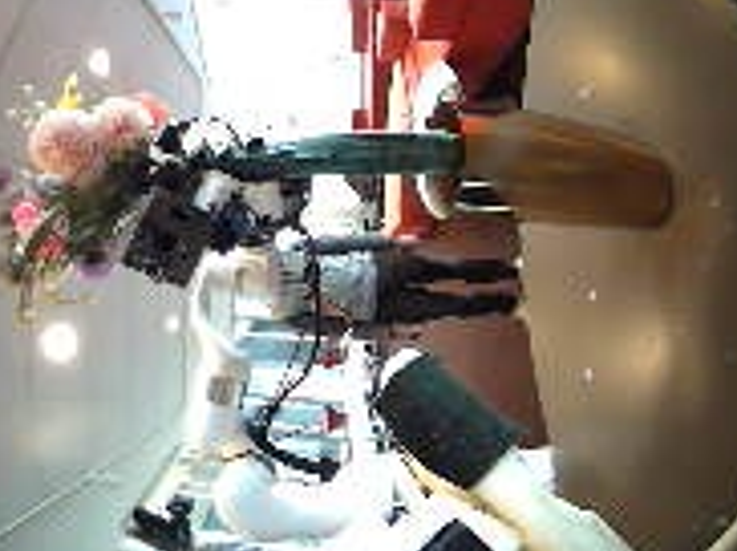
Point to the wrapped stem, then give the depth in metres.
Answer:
[386,151], 0.241 metres

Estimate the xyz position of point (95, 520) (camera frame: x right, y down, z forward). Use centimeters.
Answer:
(-208.9, 223.3, 144.7)

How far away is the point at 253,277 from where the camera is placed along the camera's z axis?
48.0cm

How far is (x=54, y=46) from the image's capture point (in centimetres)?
99.9

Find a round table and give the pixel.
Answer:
(718,232)

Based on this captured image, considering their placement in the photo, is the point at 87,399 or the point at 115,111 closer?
the point at 115,111

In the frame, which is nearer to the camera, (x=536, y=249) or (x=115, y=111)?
(x=115, y=111)

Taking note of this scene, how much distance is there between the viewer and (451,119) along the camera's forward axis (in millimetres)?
248

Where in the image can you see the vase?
[556,172]

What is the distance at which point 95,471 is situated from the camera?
1.578 m

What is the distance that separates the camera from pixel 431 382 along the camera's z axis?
0.187 meters

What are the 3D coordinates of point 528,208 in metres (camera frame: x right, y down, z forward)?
(0.147, -0.057, 0.272)

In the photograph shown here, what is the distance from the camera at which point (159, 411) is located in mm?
2799

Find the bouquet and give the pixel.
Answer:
(91, 172)

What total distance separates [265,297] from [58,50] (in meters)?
2.553

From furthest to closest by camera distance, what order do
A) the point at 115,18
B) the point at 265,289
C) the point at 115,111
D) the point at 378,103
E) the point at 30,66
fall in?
the point at 378,103 → the point at 115,18 → the point at 30,66 → the point at 265,289 → the point at 115,111

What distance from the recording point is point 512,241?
1.920 meters

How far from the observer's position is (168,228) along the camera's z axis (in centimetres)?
19.5

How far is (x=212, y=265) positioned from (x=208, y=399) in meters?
0.220

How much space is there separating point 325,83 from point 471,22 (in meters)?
4.194

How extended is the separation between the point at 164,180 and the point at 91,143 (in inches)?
3.46
